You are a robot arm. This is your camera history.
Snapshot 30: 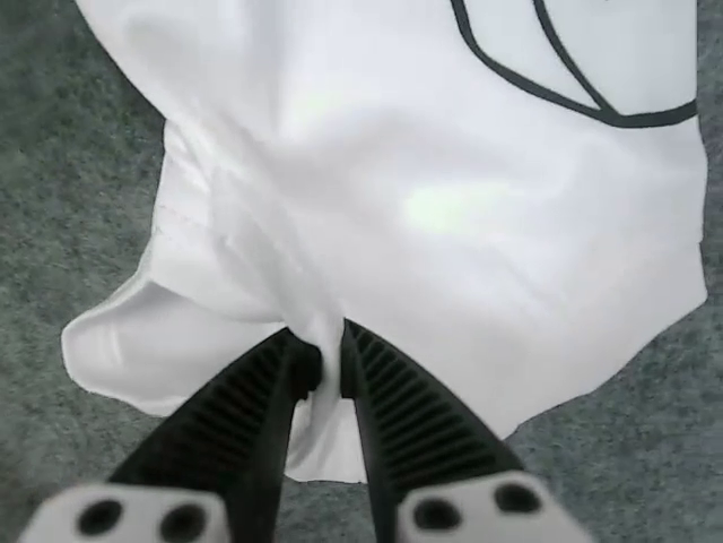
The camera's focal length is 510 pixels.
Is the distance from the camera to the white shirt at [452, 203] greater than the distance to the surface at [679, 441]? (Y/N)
N
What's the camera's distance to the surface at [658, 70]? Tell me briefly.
Approximately 14.4 cm.
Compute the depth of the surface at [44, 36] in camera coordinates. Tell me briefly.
14.2 cm, roughly.
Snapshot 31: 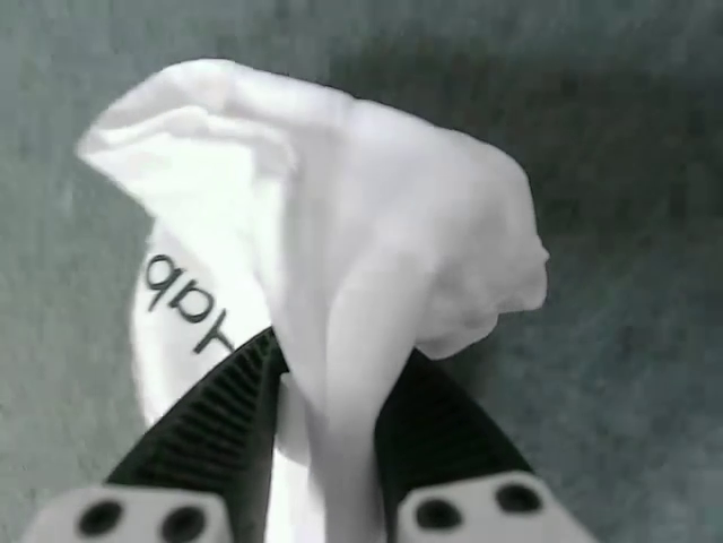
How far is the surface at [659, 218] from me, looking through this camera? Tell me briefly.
That's 13.8 cm.
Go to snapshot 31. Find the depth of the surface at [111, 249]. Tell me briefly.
24.7 cm from the camera.
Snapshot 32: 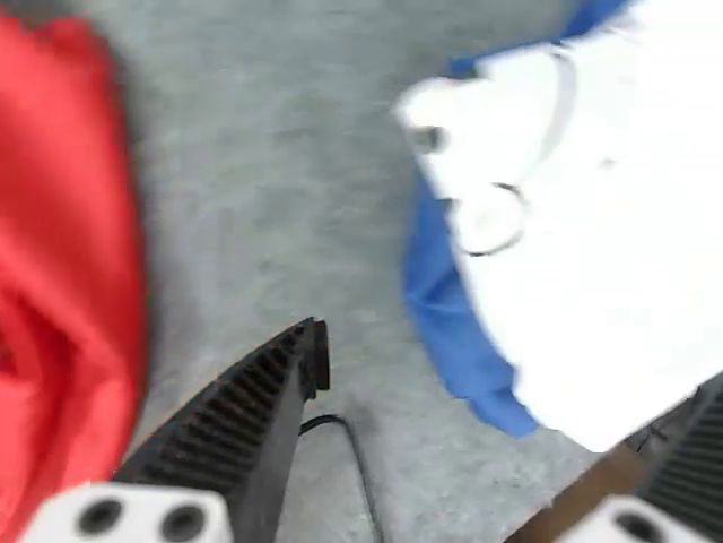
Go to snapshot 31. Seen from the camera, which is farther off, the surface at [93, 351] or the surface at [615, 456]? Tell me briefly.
The surface at [93, 351] is the more distant one.
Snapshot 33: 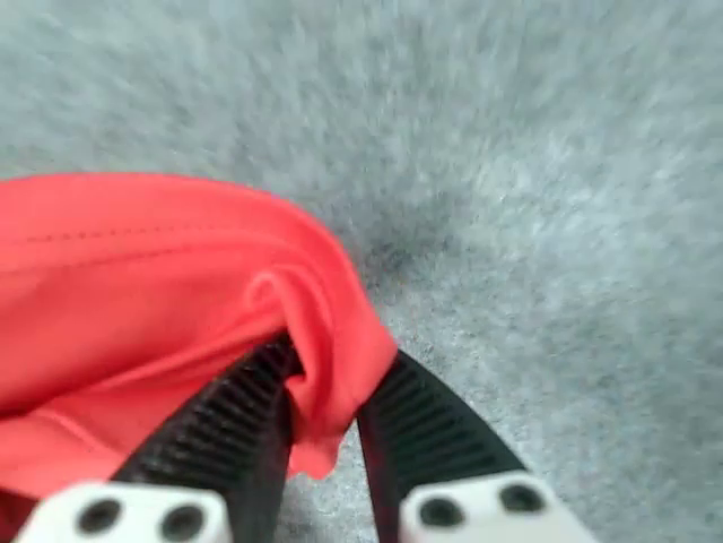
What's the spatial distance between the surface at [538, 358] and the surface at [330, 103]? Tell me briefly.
Looks like 12.2 cm.
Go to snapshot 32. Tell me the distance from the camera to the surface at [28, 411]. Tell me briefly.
Looks like 20.1 cm.
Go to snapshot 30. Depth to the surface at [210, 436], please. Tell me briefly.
Approximately 9.1 cm.
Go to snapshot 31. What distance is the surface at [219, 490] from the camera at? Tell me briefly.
Around 8.1 cm.
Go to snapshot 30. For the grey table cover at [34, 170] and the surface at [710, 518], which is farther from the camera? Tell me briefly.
The surface at [710, 518], by depth.
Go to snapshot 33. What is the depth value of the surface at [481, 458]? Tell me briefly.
About 8.8 cm from the camera.
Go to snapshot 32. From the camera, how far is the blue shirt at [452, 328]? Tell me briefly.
The blue shirt at [452, 328] sits about 21.1 cm away.
